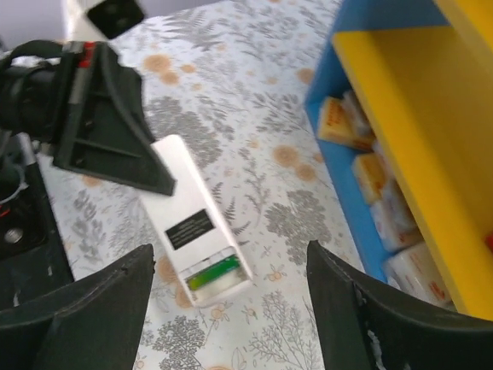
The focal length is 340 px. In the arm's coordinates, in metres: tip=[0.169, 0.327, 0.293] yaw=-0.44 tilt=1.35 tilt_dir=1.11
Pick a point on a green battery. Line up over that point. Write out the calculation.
Green battery: at (218, 269)
Where the gripper would land: (216, 333)
Error right in the picture ≈ -0.003 m
Error up in the picture ≈ 0.025 m
Picture right, in the arm's axes = (cos(yaw), sin(yaw)) = (cos(-0.44), sin(-0.44)) = (0.905, -0.426)
Picture up, in the arm's axes = (-sin(yaw), cos(yaw)) = (0.426, 0.905)
Move = error right × picture right + error up × picture up = -0.003 × (0.905, -0.426) + 0.025 × (0.426, 0.905) = (0.008, 0.024) m
New position = tip + move = (0.169, 0.327) + (0.008, 0.024) = (0.177, 0.351) m
Length of the move = √(0.008² + 0.024²) = 0.025 m
Lined up already (within 0.02 m)? 0.025 ≥ 0.02, so no
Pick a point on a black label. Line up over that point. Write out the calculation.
Black label: at (194, 226)
Where the gripper would land: (216, 333)
Error right in the picture ≈ -0.022 m
Error up in the picture ≈ 0.054 m
Picture right, in the arm's axes = (cos(yaw), sin(yaw)) = (cos(-0.44), sin(-0.44)) = (0.905, -0.426)
Picture up, in the arm's axes = (-sin(yaw), cos(yaw)) = (0.426, 0.905)
Move = error right × picture right + error up × picture up = -0.022 × (0.905, -0.426) + 0.054 × (0.426, 0.905) = (0.003, 0.058) m
New position = tip + move = (0.169, 0.327) + (0.003, 0.058) = (0.172, 0.385) m
Length of the move = √(0.003² + 0.058²) = 0.058 m
Lined up already (within 0.02 m)? 0.058 ≥ 0.02, so no
